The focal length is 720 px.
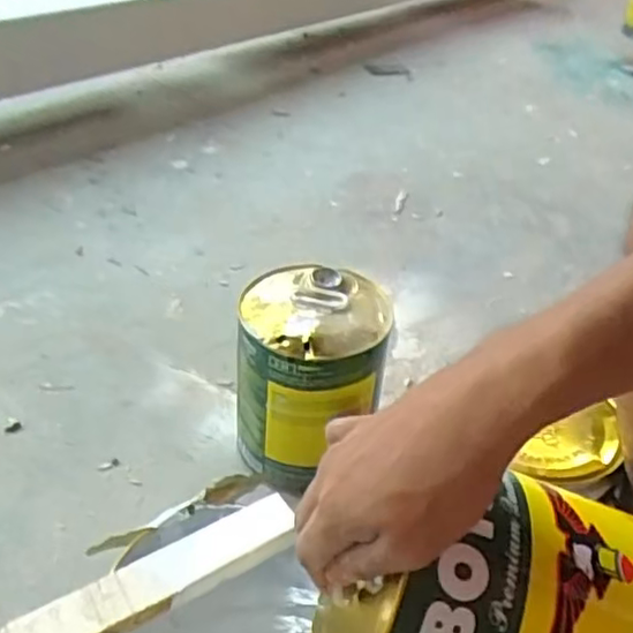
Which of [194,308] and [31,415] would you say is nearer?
[31,415]

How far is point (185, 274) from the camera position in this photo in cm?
117.3

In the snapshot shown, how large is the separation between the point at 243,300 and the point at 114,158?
900 mm

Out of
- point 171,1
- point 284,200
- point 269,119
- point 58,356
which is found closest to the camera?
point 58,356

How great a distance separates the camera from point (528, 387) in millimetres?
312

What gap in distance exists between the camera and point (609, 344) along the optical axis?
1.025ft

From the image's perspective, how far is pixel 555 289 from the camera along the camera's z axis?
3.949 feet

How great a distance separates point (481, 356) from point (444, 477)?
0.058 meters

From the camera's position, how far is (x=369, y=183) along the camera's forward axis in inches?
59.00

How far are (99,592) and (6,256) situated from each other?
2.749 ft

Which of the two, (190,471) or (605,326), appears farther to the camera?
(190,471)

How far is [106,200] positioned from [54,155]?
315 mm

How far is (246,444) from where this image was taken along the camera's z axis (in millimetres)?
828

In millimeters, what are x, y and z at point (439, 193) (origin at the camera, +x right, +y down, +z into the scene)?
(248, -248, 1434)

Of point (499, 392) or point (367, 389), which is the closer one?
point (499, 392)

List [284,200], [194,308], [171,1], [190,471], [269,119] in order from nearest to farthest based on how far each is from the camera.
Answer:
[190,471] < [194,308] < [284,200] < [269,119] < [171,1]

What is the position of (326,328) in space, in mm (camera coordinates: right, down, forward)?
(11, 12, 741)

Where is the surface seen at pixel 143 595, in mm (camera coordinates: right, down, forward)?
(-112, 181, 474)

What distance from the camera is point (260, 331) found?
2.377ft

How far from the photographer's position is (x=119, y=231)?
1.288 meters

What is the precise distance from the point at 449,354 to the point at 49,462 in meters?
0.562

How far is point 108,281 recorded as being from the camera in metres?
1.157

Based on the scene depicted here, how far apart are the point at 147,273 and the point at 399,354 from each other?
17.46 inches
